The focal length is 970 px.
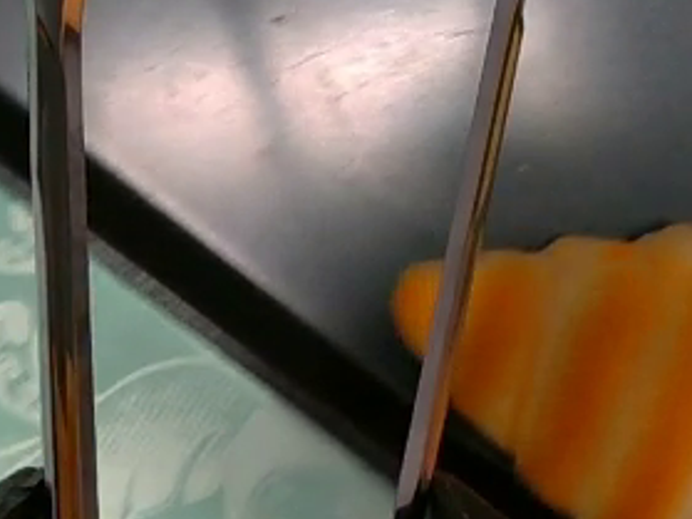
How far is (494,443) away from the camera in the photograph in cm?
25.8

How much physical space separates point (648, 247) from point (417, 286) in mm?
55

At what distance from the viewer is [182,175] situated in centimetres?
26.1

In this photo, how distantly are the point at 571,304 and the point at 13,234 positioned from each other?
0.149 m

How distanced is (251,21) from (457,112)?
5.7cm

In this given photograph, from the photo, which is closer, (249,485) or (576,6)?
(576,6)

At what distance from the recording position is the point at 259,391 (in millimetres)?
263

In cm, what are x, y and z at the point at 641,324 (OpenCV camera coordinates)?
(6.6, 1.5, 22.1)

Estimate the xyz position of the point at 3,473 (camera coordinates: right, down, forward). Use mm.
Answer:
(-102, 63, 278)

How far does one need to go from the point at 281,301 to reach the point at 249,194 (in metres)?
0.029

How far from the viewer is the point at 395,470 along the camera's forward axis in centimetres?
24.8

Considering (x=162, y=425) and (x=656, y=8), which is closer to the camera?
(x=656, y=8)

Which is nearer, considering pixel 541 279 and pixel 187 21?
pixel 541 279

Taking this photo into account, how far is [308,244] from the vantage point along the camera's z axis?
0.855 feet

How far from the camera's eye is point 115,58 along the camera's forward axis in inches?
10.23

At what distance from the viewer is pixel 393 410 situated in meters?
0.258

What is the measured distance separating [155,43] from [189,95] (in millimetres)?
16

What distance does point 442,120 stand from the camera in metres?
0.254

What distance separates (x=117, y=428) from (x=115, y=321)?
0.103ft

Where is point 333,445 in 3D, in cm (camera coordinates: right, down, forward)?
(-0.3, 5.1, 26.2)

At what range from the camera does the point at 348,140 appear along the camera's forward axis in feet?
0.843
